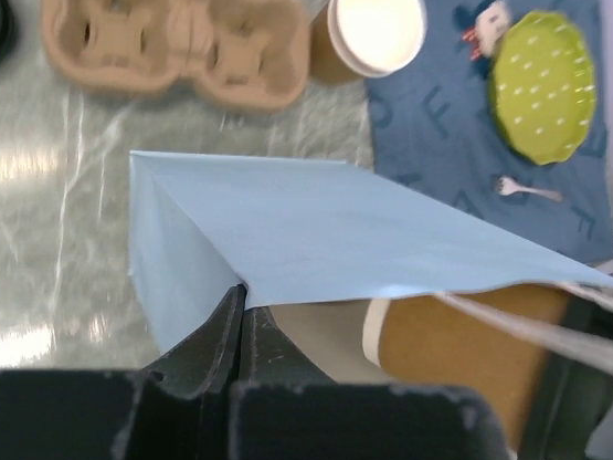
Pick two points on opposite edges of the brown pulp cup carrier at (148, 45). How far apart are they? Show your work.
Physical size ≈ 21.2 cm
Edge pixels: (44, 45), (308, 45)
Apparent size = 308 - 44 = 264 px
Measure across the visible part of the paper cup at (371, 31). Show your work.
Physical size ≈ 10.0 cm
Edge pixels: (312, 31), (425, 31)
Apparent size = 425 - 312 = 113 px
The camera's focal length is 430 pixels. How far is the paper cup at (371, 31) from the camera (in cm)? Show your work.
Distance from the camera = focal length × physical size / apparent size = 430 × 10.0 / 113 = 38.1 cm
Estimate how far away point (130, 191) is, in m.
0.38
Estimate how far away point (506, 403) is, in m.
0.18
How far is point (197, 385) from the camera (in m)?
0.07
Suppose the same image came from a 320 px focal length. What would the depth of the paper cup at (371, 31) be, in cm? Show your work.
Distance from the camera = focal length × physical size / apparent size = 320 × 10.0 / 113 = 28.3 cm
